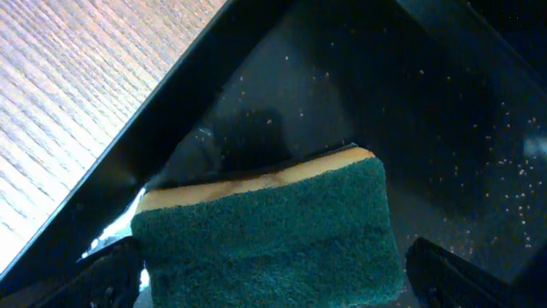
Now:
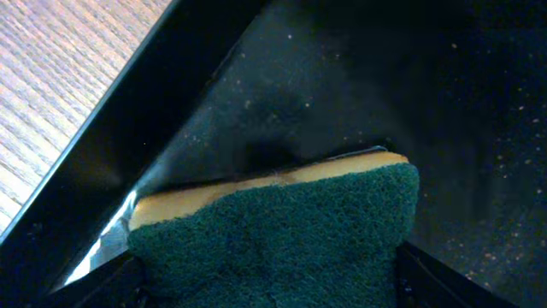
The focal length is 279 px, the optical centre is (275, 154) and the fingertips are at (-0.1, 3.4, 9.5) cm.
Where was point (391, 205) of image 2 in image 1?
[362, 194]
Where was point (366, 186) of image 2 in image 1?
[341, 182]
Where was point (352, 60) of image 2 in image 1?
[338, 79]
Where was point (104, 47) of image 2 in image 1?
[128, 59]
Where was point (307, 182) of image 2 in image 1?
[294, 183]
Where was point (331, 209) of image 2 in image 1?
[315, 203]
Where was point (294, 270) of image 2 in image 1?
[287, 250]
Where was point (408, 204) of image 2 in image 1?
[377, 191]
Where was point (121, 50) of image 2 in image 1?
[144, 62]
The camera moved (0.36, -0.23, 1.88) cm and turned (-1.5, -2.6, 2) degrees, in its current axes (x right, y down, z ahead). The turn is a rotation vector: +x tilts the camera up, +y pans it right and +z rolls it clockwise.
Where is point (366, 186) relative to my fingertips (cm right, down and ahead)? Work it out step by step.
In image 1: (341, 182)
Lens distortion: small
Corrected for the turn = (341, 182) rotated by (1.5, 2.6, -2) degrees = (355, 172)
Parallax in y = 172 - 186 = -14 px
Pixels from centre = 172 - 154 = 18 px
Depth = (focal length * move down - pixels from centre * move ahead) / parallax = (279 * (-0.23) - 18 * 1.88) / (-14) = (-64.17 - 33.84) / (-14) = -98.01 / (-14) = 7.0 cm
Right of the camera = (x - centre x) * depth / focal length = (366 - 275) * 7.0 / 279 = 2.3 cm
Down from the camera = (y - centre y) * depth / focal length = (186 - 154) * 7.0 / 279 = 0.8 cm
Offset = (right, down, depth) - fingertips = (2.3, 0.8, 7.0) - (-0.1, 3.4, 9.5) = (2.4, -2.6, -2.5) cm
Is that point where the fingertips would close? no
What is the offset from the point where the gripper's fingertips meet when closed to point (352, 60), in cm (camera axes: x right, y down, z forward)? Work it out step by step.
In image 1: (338, 79)
Lens distortion: small
Corrected for the turn = (338, 79) rotated by (1.5, 2.6, -2) degrees = (349, 68)
Parallax in y = 68 - 60 = 8 px, too small to triangulate
Depth by eye ~ 10.4 cm
Right of the camera = (x - centre x) * depth / focal length = (352 - 275) * 10.4 / 279 = 2.9 cm
Down from the camera = (y - centre y) * depth / focal length = (60 - 154) * 10.4 / 279 = -3.5 cm
Offset = (right, down, depth) - fingertips = (2.9, -3.5, 10.4) - (-0.1, 3.4, 9.5) = (3.0, -6.9, 0.9) cm
Is that point where the fingertips would close? no
